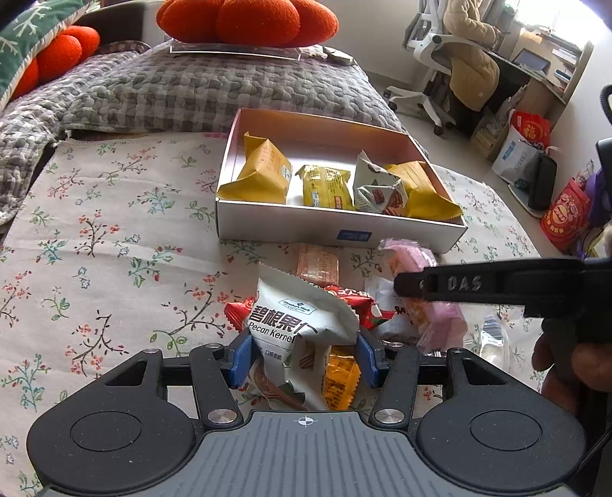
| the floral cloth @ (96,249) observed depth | 209 millimeters. |
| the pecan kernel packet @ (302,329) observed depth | 124 millimeters. |
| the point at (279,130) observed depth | 358 millimeters. |
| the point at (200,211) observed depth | 266 millimeters. |
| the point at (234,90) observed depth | 334 millimeters. |
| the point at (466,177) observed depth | 460 millimeters. |
